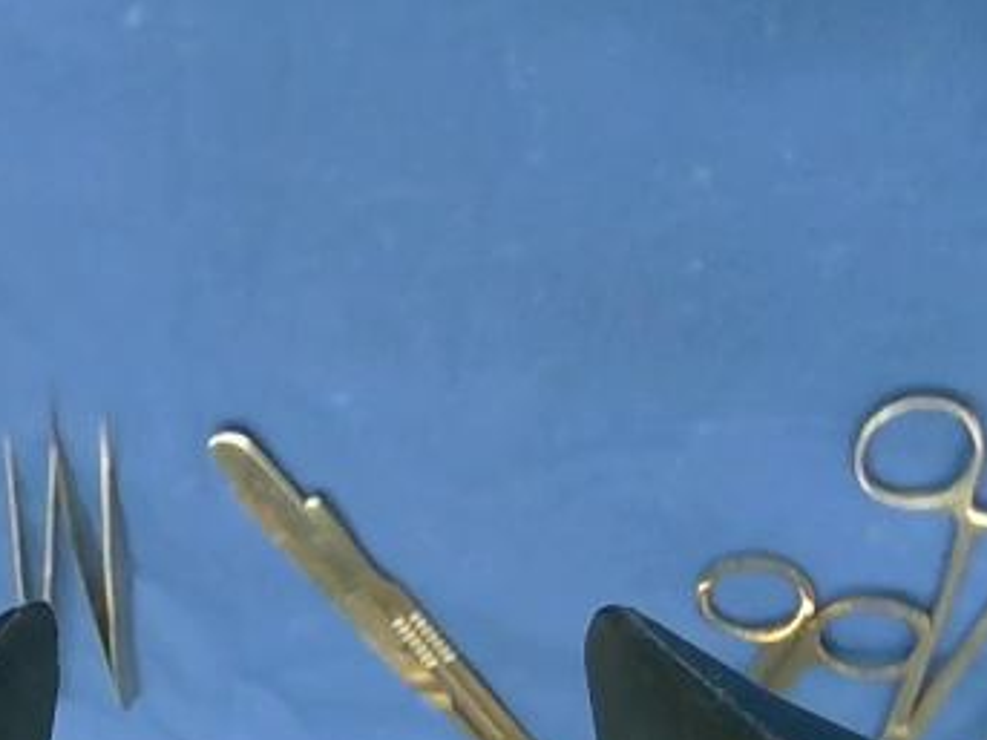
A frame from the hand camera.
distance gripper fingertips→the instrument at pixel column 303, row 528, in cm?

14.3 cm.

